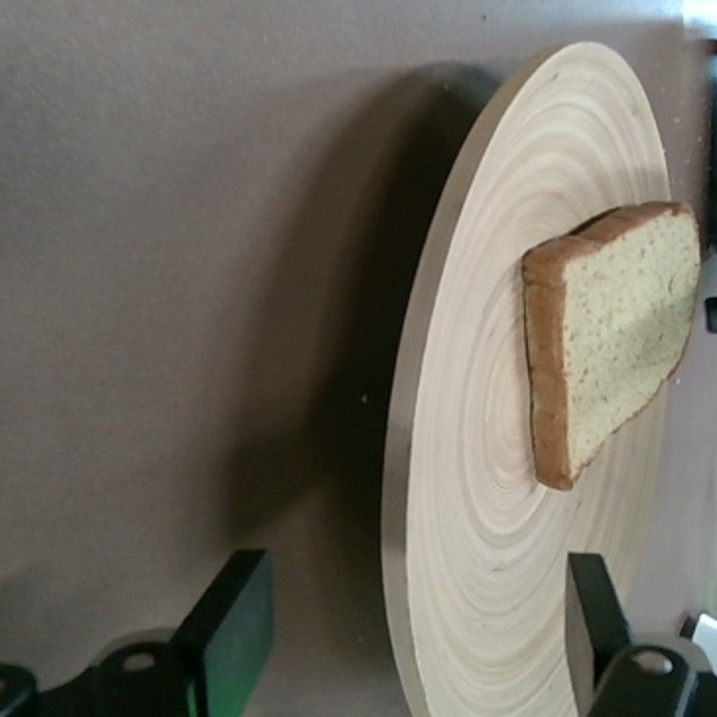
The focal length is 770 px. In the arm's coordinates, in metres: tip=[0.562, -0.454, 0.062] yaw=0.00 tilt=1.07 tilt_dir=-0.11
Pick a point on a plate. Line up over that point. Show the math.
Plate: pixel (479, 497)
Where the gripper would land: (192, 549)
Offset right in the image ≈ 0.117 m
Offset up in the image ≈ -0.026 m, ignoring height (the point only appears above the landing spot because of the viewpoint)
Image right, in the arm's axes = (cos(yaw), sin(yaw)) = (cos(0.00), sin(0.00)) = (1.000, 0.000)
Image up, in the arm's axes = (-sin(yaw), cos(yaw)) = (0.000, 1.000)
Move = offset right * image right + offset up * image up = 0.117 * (1.000, 0.000) + (-0.026) * (0.000, 1.000) = (0.117, -0.026) m
Goal = tip + move = (0.562, -0.454) + (0.117, -0.026) = (0.679, -0.480) m
Distance to move = sqrt(0.117^2 + (-0.026)^2) = 0.120 m
Already lined up (within 0.02 m)? 0.120 >= 0.02, so no
